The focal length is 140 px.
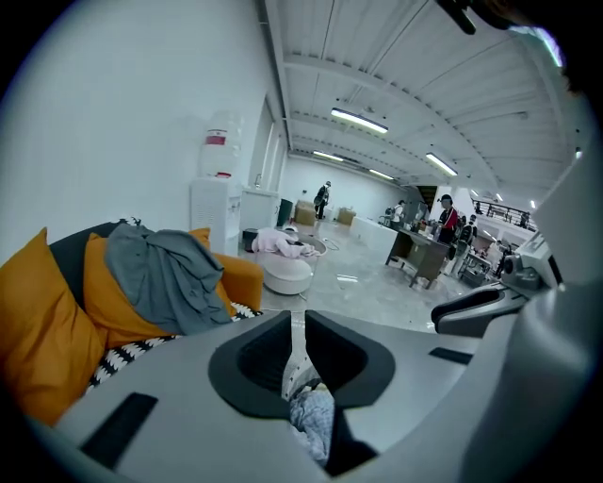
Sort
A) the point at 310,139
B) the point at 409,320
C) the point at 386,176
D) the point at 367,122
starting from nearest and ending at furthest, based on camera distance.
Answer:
the point at 409,320, the point at 367,122, the point at 310,139, the point at 386,176

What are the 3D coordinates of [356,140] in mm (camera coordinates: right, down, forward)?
(1755, -3005, 3479)

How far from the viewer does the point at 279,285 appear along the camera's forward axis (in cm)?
109.1

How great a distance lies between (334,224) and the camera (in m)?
4.99

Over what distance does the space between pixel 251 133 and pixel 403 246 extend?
2.97 metres

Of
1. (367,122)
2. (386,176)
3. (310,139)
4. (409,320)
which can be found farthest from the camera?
(386,176)

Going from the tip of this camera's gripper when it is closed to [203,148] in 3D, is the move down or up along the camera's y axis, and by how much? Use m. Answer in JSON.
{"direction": "up", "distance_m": 0.689}

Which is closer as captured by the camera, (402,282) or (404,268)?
(402,282)

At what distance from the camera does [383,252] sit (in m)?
2.86

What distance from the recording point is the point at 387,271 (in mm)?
2094

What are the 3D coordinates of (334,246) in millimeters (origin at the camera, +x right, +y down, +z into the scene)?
(738, 97, 2709)

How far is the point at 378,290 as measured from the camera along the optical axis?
1512mm

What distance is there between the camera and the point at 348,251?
8.598 ft

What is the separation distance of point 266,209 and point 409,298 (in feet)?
7.12

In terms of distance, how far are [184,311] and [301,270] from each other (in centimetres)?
95.3

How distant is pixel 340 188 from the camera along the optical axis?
5.08 metres

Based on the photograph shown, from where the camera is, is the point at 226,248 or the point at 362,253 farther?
the point at 362,253

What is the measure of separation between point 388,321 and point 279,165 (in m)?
4.90

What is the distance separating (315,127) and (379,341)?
4735 millimetres

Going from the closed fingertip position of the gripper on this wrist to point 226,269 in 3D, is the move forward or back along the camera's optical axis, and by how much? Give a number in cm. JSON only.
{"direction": "forward", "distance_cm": 36.3}

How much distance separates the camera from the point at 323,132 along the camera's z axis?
3.56 meters

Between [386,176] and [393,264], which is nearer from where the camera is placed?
[393,264]

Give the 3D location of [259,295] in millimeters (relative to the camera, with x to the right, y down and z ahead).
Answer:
(-153, 221, 549)

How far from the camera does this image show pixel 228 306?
44.7 centimetres

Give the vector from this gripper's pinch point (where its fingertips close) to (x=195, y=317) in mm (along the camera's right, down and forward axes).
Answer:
(-301, 165, 219)

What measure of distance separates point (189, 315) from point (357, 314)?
119.6 centimetres

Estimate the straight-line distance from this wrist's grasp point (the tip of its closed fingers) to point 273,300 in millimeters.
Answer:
1061
